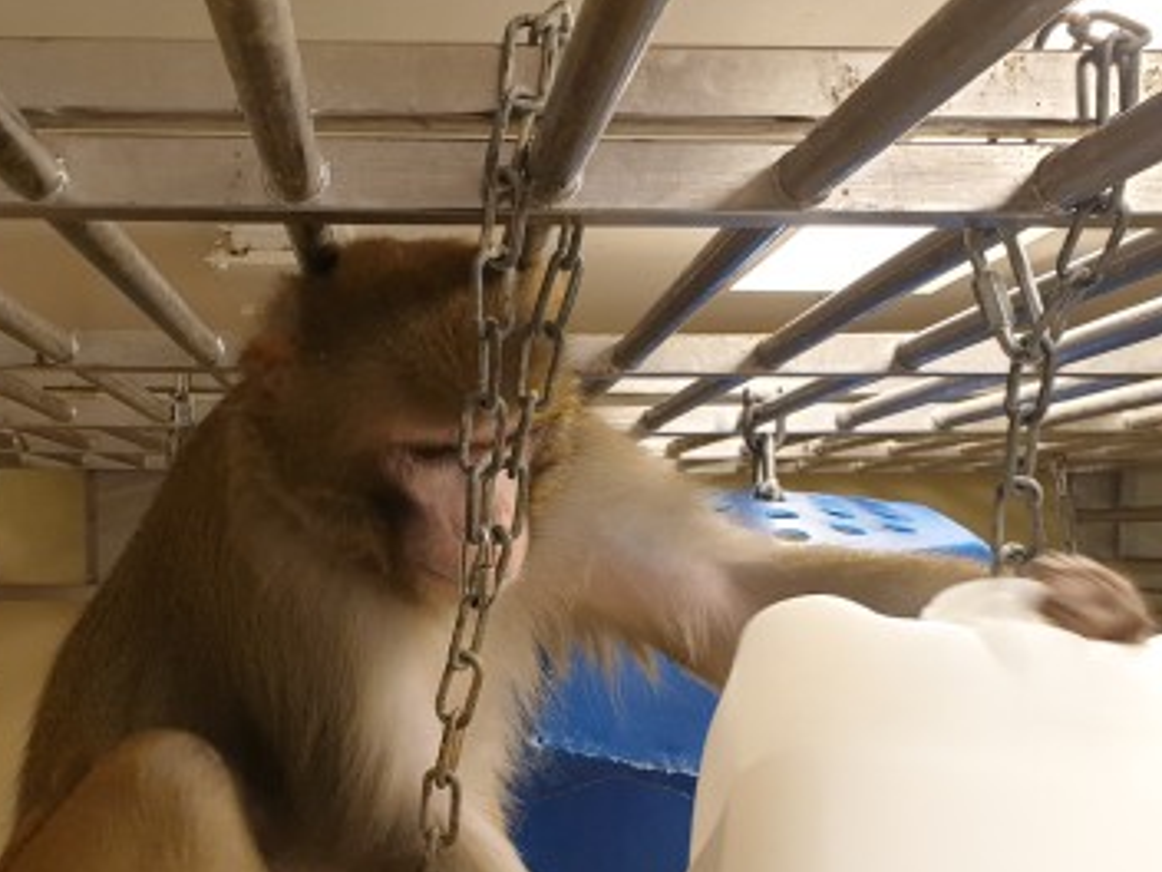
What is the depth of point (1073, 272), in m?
0.860
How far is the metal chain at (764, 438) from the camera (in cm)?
216.4
